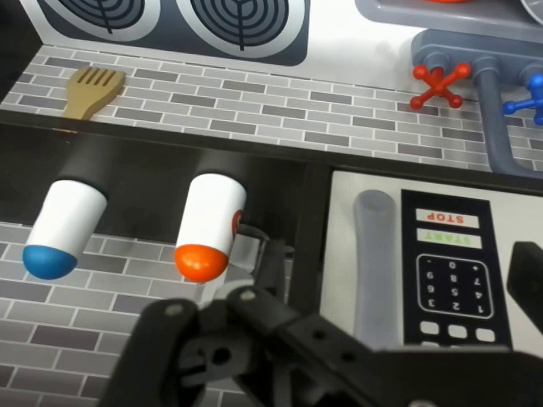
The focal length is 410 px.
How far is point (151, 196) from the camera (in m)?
0.261
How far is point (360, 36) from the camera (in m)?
0.386
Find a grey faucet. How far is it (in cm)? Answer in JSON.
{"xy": [494, 113], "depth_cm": 33.8}
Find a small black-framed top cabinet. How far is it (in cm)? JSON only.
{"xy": [307, 237], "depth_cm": 20.0}
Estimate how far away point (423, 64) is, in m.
0.373
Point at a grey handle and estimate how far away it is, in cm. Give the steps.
Location: (375, 265)
Opposite edges: (357, 270), (396, 269)
Span in pixels = sqrt((396 - 357)^2 + (270 - 269)^2) = 39 px
Physical span ≈ 1.7 cm
Distance = focal length * physical span / span in pixels = 410 * 1.7 / 39 = 17.9 cm
